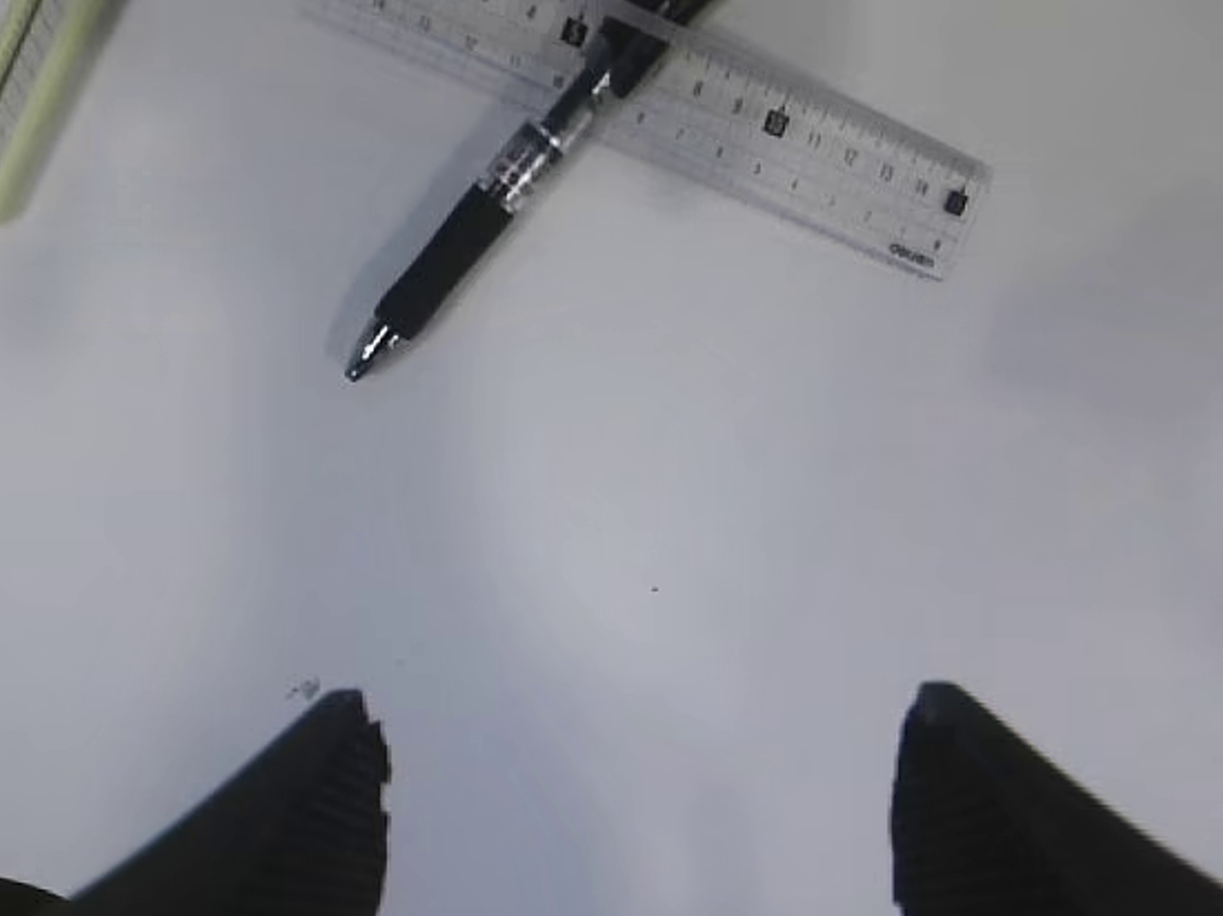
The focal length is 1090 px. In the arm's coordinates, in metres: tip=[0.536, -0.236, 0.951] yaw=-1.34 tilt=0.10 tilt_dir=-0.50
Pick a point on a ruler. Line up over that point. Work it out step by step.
Ruler: pixel (737, 121)
Spot straight below the gripper: (577, 375)
Gap right in the picture ≈ 0.039 m
Gap up in the picture ≈ 0.060 m
Picture right, in the arm's axes = (cos(yaw), sin(yaw)) = (cos(-1.34), sin(-1.34)) = (0.229, -0.973)
Picture up, in the arm's axes = (-sin(yaw), cos(yaw)) = (0.973, 0.229)
Move = gap right × picture right + gap up × picture up = 0.039 × (0.229, -0.973) + 0.060 × (0.973, 0.229) = (0.067, -0.024) m
Target = tip + move = (0.536, -0.236) + (0.067, -0.024) = (0.603, -0.260) m
Length of the move = √(0.067² + (-0.024)²) = 0.071 m
Lined up before moving (within 0.02 m)? 0.071 ≥ 0.02, so no
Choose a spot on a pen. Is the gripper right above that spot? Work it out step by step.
Pen: pixel (623, 54)
Spot straight below the gripper: (577, 375)
Gap right in the picture ≈ 0.012 m
Gap up in the picture ≈ 0.073 m
Picture right, in the arm's axes = (cos(yaw), sin(yaw)) = (cos(-1.34), sin(-1.34)) = (0.229, -0.973)
Picture up, in the arm's axes = (-sin(yaw), cos(yaw)) = (0.973, 0.229)
Move = gap right × picture right + gap up × picture up = 0.012 × (0.229, -0.973) + 0.073 × (0.973, 0.229) = (0.074, 0.005) m
Target = tip + move = (0.536, -0.236) + (0.074, 0.005) = (0.610, -0.231) m
Length of the move = √(0.074² + 0.005²) = 0.074 m
Lined up (within 0.02 m)? 0.074 ≥ 0.02, so no
